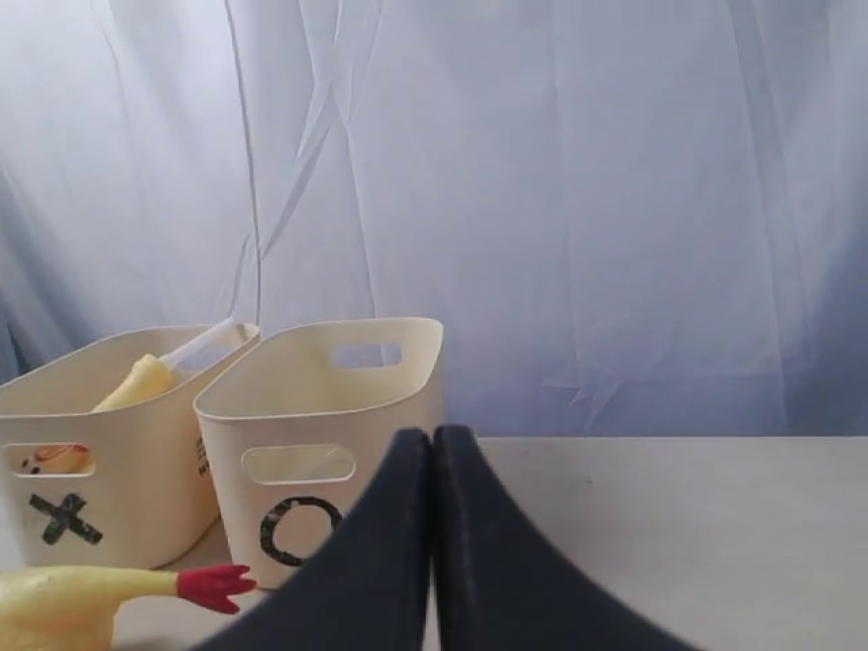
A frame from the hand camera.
The vertical component of the slim chicken at pixel (x=56, y=609)'s offset from the gripper axis, in the wrist image, is 9.1 inches down.
I need to move sideways to line up with the slim chicken at pixel (x=56, y=609), and the move is 8.4 inches left.
The slim chicken at pixel (x=56, y=609) is at a depth of 15.3 inches.
